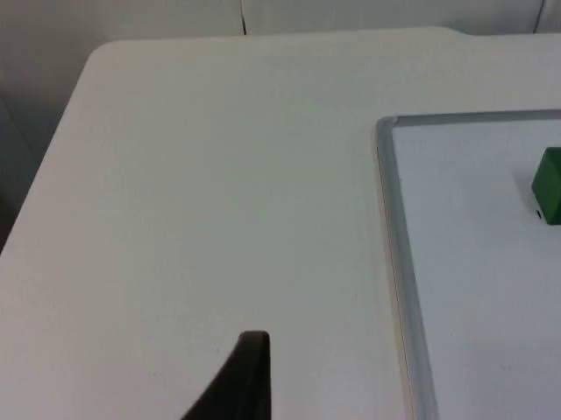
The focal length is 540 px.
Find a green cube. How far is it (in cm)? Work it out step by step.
Position in the image: (546, 185)
Edge pixels: (546, 150), (546, 220)
Span in pixels = 220 - 150 = 70 px
Physical span ≈ 6.5 cm
Depth = focal length × physical span / span in pixels = 540 × 6.5 / 70 = 50.1 cm
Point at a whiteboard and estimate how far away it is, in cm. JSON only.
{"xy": [476, 255], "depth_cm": 48.1}
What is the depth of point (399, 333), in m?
0.436
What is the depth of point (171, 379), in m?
0.422
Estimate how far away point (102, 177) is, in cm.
57.8
